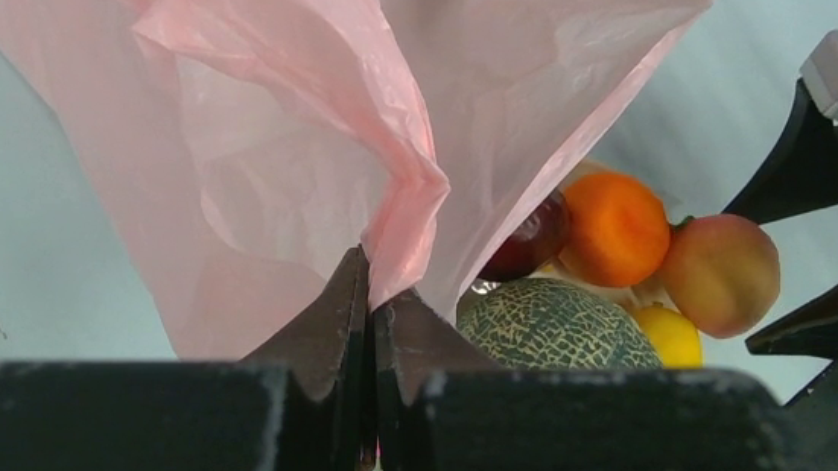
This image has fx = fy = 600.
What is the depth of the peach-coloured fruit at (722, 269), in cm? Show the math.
Physical span ≈ 7.0 cm
Opposite edges: (680, 312), (761, 231)
Apparent span = √((761 − 680)² + (312 − 231)²) = 115 px
Depth = focal length × physical span ÷ apparent span = 600 × 7.0 ÷ 115 = 36.5 cm
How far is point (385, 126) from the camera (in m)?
0.115
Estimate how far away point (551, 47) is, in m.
0.323
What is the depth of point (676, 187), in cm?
45.5
